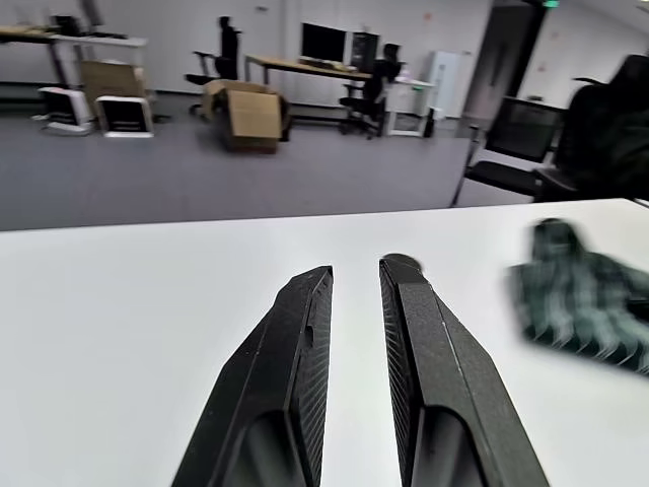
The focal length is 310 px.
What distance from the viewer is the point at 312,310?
0.239 feet

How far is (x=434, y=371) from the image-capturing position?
5.7 centimetres

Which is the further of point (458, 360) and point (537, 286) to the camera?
point (537, 286)

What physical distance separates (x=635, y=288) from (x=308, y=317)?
50.4cm

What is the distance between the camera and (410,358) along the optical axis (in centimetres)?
5.9

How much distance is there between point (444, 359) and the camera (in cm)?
5.9

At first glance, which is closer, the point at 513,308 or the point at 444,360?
the point at 444,360

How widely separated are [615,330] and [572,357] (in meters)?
0.064

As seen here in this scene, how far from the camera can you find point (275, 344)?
0.063 meters

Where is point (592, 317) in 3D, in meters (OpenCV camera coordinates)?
(0.282, 0.061, 0.332)

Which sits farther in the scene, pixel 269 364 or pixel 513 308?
pixel 513 308

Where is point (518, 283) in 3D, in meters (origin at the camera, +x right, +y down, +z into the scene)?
(0.239, 0.030, 0.396)

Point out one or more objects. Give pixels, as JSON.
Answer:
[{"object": "brown cardboard box", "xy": [251, 117]}]

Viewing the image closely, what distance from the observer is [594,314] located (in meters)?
0.338

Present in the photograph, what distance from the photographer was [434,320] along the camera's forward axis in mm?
66

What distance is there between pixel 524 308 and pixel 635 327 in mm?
110

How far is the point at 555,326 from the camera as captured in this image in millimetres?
321
